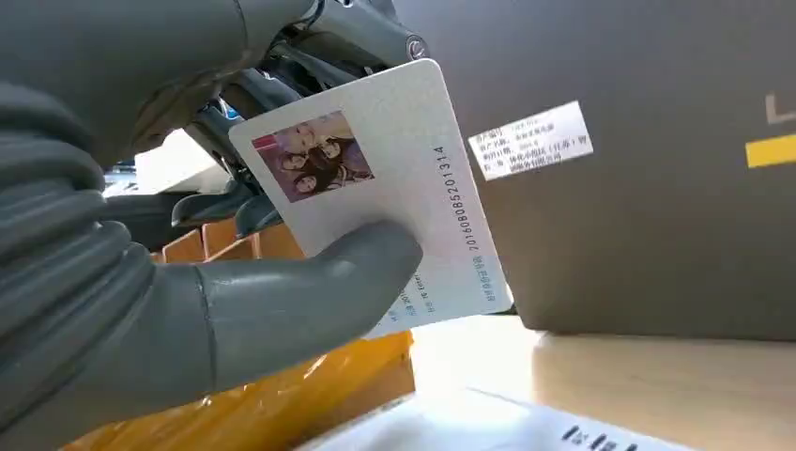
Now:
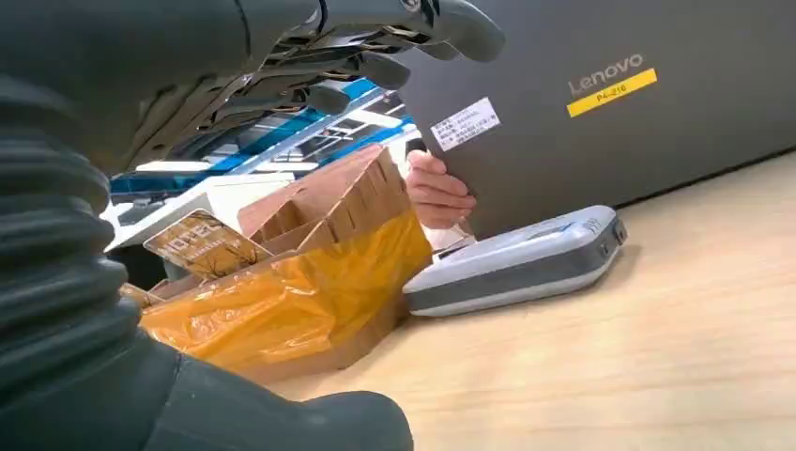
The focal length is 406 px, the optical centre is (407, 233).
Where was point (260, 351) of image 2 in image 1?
out of view
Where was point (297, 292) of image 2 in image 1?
out of view
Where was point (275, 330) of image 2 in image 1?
out of view
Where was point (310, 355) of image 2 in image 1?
out of view
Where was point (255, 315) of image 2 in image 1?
out of view
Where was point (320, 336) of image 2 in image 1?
out of view
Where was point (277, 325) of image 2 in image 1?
out of view
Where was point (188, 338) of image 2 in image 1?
out of view
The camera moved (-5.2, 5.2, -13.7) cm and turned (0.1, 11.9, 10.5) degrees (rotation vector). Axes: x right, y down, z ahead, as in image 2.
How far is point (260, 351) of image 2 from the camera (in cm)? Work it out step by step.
Same point in image 1: out of view, so can't triangulate
Depth ~ 23.7 cm
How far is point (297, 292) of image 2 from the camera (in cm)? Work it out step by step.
Same point in image 1: out of view, so can't triangulate
Depth ~ 21.7 cm
